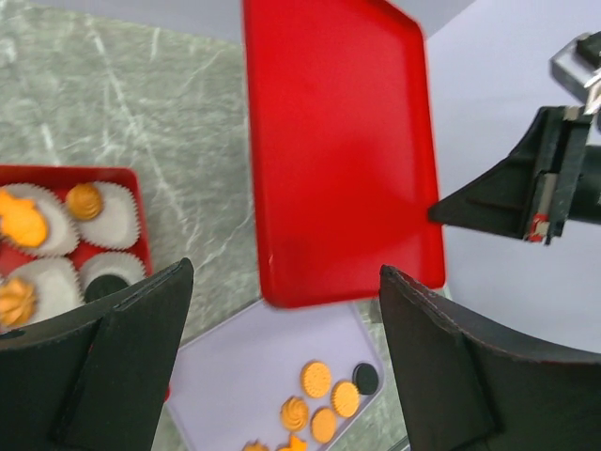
<question>Would you say the spot at pixel (569, 135) sits under 200 millimetres away from the camera? Format: JSON</question>
<answer>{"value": false}</answer>
<question>Depth comparison between the spot at pixel (377, 409) and the spot at pixel (326, 177): which is farther? Format: JSON</question>
<answer>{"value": "spot at pixel (377, 409)"}</answer>
<question>Give the depth of the spot at pixel (272, 158) relative to the camera. Use mm. Format: JSON</question>
<answer>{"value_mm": 217}</answer>
<question>Let me know the depth of the spot at pixel (360, 387). Use mm. Format: JSON</question>
<answer>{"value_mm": 548}</answer>
